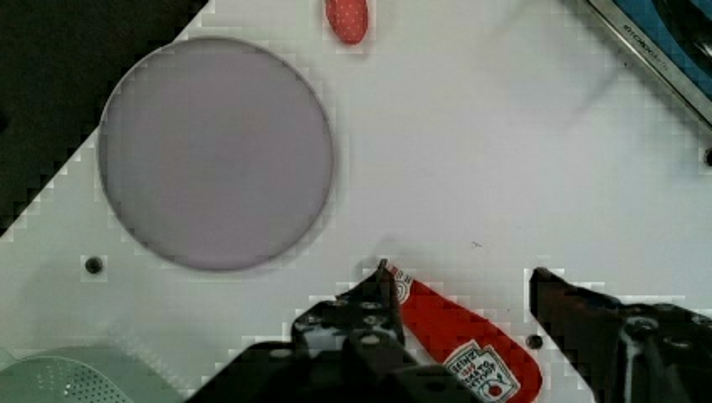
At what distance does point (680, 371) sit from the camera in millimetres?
90

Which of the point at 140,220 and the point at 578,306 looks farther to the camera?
the point at 140,220

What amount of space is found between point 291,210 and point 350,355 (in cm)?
44.3

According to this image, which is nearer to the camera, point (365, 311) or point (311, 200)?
point (365, 311)

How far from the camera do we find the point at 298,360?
10.2 centimetres

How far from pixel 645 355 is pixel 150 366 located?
535 millimetres

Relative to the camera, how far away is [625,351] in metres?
0.12

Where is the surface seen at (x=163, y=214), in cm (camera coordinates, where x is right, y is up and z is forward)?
(-20.6, -1.9, 53.6)

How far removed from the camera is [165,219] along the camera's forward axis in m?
0.54

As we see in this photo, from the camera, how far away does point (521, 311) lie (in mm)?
535

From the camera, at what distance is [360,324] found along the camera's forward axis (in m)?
0.12

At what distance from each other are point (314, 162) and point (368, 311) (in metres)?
0.42

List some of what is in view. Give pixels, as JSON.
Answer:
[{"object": "strawberry", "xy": [346, 19]}, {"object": "lilac plate", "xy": [215, 150]}, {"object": "ketchup bottle", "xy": [465, 340]}]

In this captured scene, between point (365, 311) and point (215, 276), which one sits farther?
point (215, 276)

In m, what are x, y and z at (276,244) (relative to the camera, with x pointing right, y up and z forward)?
(-0.091, -0.050, 0.538)

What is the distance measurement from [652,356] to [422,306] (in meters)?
0.42

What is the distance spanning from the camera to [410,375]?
0.08 m

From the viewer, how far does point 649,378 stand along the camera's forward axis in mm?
113
